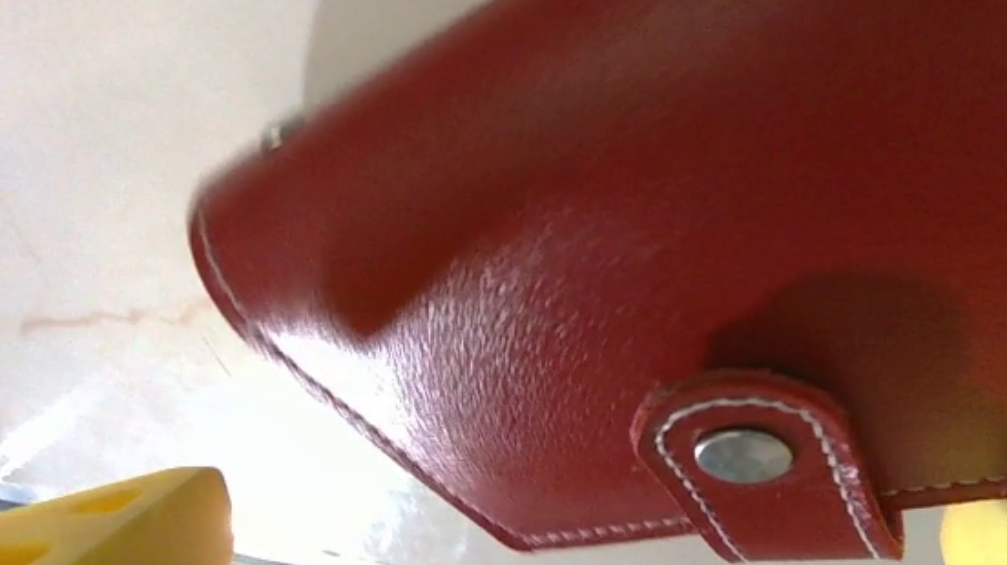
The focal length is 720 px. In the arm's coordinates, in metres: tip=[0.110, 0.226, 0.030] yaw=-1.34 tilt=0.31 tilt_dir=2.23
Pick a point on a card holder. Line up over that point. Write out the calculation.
Card holder: pixel (728, 177)
Spot straight below the gripper: (623, 404)
Offset right in the image: about 0.012 m
Offset up in the image: about 0.052 m
Image right, in the arm's axes = (cos(yaw), sin(yaw)) = (cos(-1.34), sin(-1.34)) = (0.229, -0.973)
Image up, in the arm's axes = (-sin(yaw), cos(yaw)) = (0.973, 0.229)
Move = offset right * image right + offset up * image up = 0.012 * (0.229, -0.973) + 0.052 * (0.973, 0.229) = (0.053, 0.000) m
Target = tip + move = (0.110, 0.226) + (0.053, 0.000) = (0.163, 0.226) m
Length of the move = sqrt(0.053^2 + 0.000^2) = 0.053 m
Lined up to begin with (within 0.02 m)? 0.053 >= 0.02, so no
